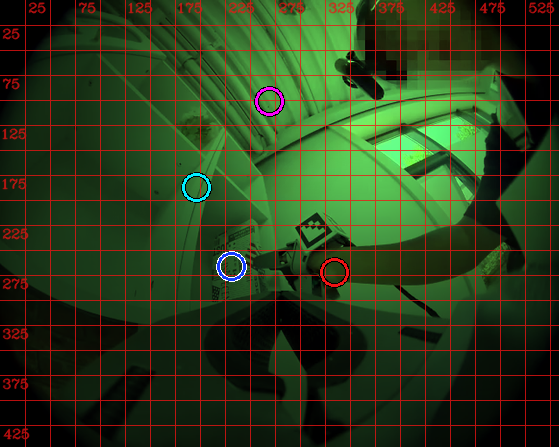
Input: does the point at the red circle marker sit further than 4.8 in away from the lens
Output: yes
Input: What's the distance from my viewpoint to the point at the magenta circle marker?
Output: I'd say 46.9 in.
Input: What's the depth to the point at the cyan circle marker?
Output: Somewhere near 8.7 in.
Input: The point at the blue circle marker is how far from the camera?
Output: Looks like 14.6 in.
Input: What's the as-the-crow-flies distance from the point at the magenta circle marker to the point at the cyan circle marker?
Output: They're about 64.9 in apart.
